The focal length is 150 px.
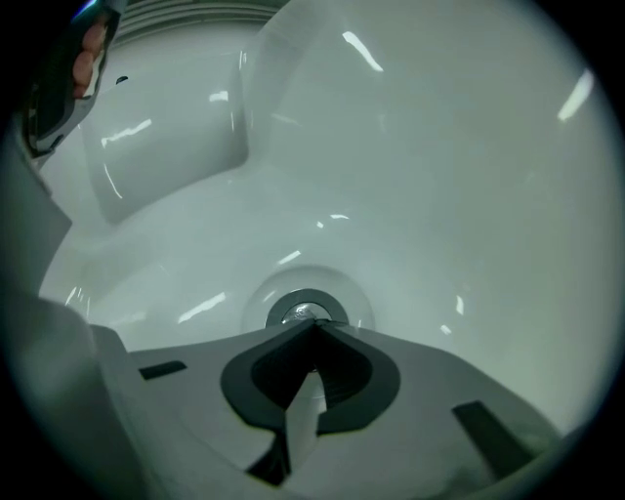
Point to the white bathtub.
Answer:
(459, 194)

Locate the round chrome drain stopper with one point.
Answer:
(305, 311)

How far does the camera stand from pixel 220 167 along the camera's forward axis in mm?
370

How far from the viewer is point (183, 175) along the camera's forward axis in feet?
1.123
